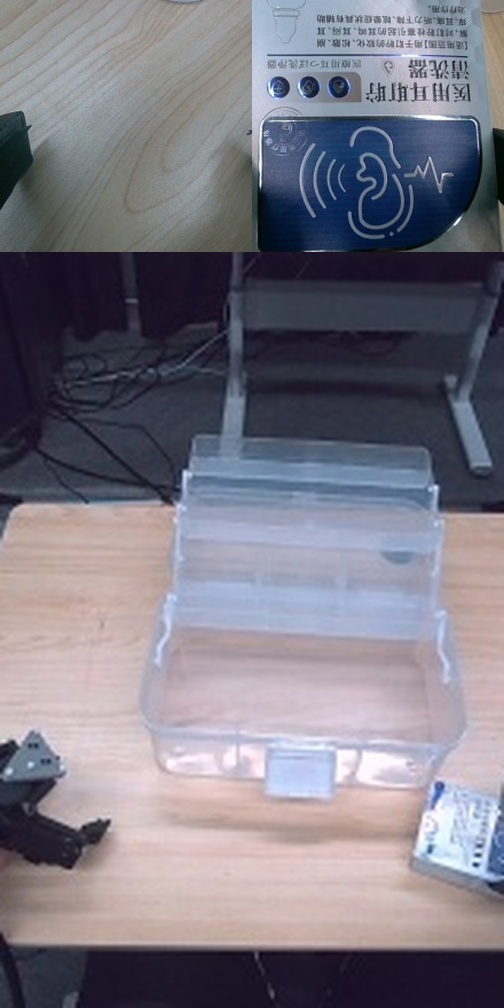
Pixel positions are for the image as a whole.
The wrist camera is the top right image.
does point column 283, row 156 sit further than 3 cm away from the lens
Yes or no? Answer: yes
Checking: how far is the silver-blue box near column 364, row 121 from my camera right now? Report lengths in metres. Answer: approx. 0.078 m
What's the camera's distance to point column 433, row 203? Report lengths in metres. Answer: approx. 0.079 m
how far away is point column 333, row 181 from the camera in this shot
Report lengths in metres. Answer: approx. 0.074 m
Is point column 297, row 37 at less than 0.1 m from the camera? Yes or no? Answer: yes
